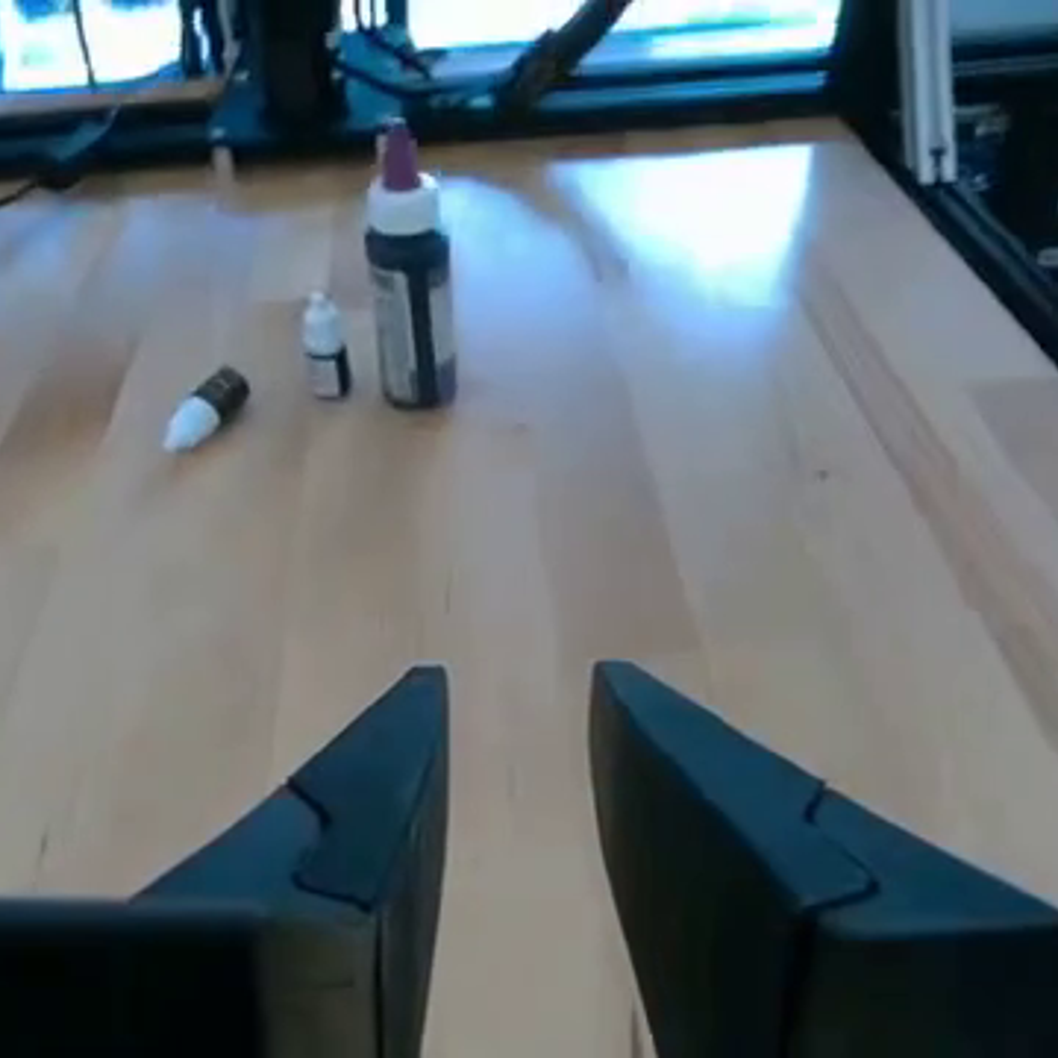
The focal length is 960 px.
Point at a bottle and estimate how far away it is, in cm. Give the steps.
Pixel: (409, 254)
Edge pixels: (398, 121), (418, 405)
Span in pixels = √((418 - 398)² + (405 - 121)²) = 285 px
True span ≈ 11.4 cm
Distance = focal length · true span / span in pixels = 960 · 11.4 / 285 = 38.4 cm
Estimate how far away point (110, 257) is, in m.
0.55
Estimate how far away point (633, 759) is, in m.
0.08
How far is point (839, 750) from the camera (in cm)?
28.5
